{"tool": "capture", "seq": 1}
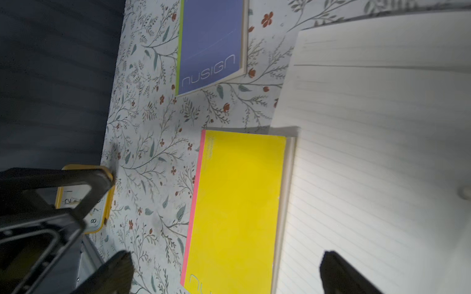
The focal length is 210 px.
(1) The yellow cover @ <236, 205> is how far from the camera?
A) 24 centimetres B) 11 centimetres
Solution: A)
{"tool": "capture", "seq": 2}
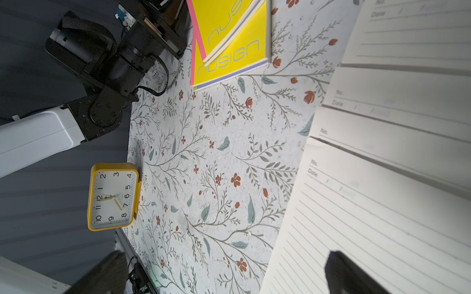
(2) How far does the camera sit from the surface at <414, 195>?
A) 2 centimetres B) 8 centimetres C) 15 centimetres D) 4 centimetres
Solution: C)
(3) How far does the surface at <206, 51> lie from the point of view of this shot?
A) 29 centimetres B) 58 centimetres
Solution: A)
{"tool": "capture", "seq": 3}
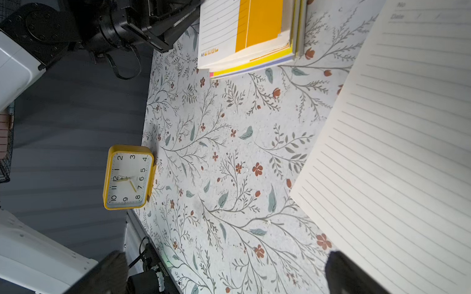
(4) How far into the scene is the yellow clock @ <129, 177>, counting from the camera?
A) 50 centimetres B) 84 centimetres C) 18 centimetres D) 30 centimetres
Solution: A)
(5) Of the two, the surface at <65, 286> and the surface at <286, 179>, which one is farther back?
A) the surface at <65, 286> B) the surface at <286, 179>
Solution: A)
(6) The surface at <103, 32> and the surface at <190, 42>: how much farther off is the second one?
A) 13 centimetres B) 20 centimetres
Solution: A)
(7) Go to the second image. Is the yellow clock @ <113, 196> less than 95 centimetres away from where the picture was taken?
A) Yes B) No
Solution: A)
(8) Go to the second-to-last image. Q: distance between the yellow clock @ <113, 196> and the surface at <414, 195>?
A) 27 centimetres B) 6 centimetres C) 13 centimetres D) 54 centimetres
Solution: D)
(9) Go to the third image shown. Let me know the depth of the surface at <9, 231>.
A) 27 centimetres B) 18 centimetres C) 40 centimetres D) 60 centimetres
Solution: A)
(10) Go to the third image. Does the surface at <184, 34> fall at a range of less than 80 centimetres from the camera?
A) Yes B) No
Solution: A)
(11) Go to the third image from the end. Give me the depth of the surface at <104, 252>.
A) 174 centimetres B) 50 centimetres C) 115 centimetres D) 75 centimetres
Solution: B)
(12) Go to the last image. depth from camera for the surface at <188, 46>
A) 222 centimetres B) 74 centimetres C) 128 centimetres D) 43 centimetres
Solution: D)
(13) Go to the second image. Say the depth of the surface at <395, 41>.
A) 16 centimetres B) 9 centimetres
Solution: A)
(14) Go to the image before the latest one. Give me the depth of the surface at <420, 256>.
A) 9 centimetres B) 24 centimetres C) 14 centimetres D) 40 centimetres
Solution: C)
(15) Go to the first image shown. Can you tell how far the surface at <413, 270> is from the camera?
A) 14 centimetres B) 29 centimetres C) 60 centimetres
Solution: A)
